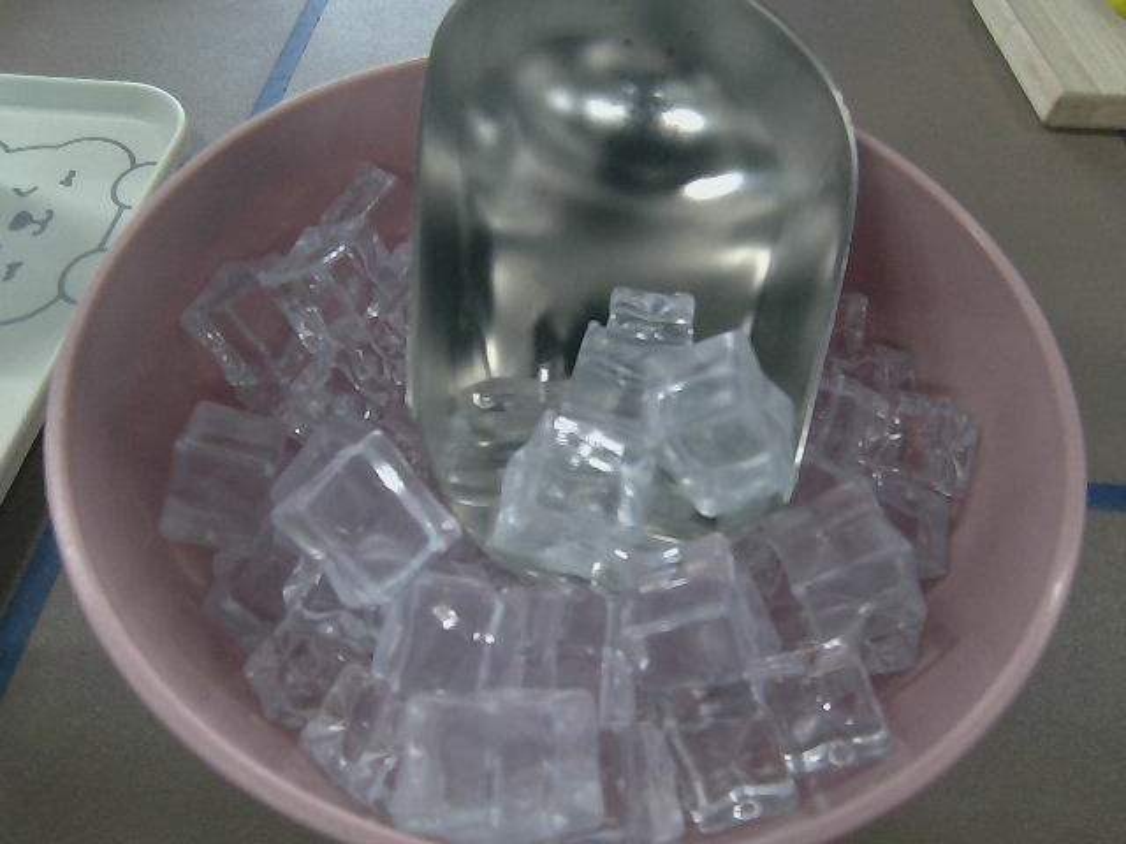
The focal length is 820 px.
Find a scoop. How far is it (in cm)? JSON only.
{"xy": [651, 145], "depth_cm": 20.8}
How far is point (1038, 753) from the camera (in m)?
0.216
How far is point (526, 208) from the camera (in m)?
0.200
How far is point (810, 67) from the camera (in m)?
0.200
